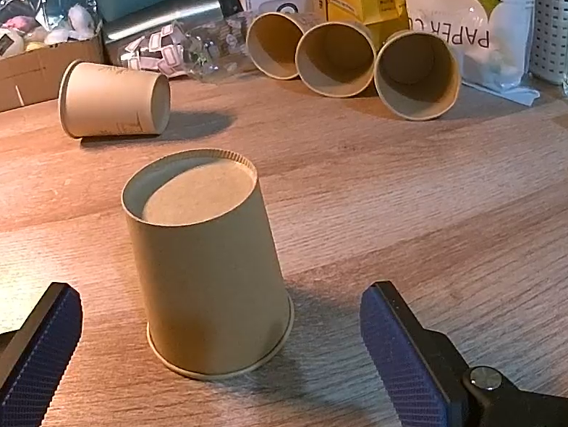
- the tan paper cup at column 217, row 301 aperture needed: 5.2 cm.
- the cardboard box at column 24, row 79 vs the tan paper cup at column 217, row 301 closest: The tan paper cup.
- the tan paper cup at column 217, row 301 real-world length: 9.6 cm.
